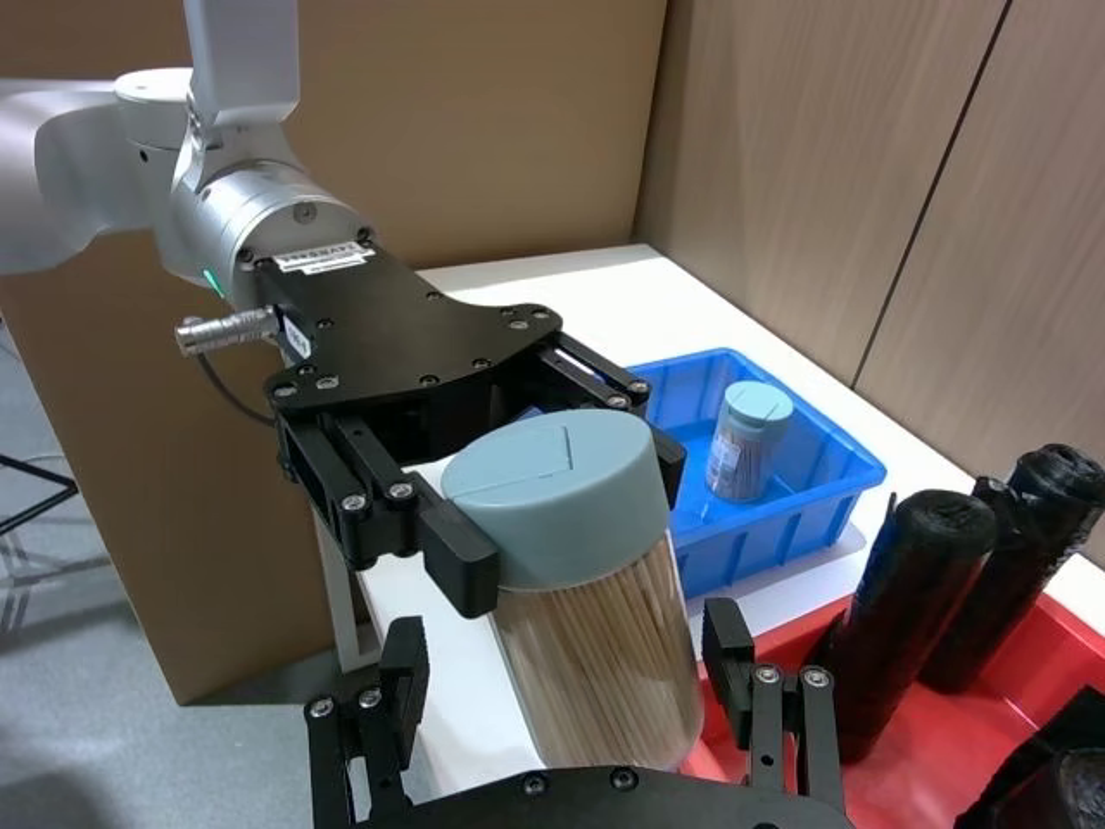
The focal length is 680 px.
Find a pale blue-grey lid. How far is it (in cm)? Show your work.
Position in the image: (561, 487)
Endpoints: (473, 521), (659, 474)
Size in the image = √((659 - 473)² + (521 - 474)²) = 192 px
Physical size ≈ 4.0 cm
Distance from the camera = focal length × physical size / size in the image = 680 × 4.0 / 192 = 14.2 cm
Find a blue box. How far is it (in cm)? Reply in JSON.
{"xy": [727, 543], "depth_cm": 42.3}
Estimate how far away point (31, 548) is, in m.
1.219
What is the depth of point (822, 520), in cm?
46.6
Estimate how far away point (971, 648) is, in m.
0.374
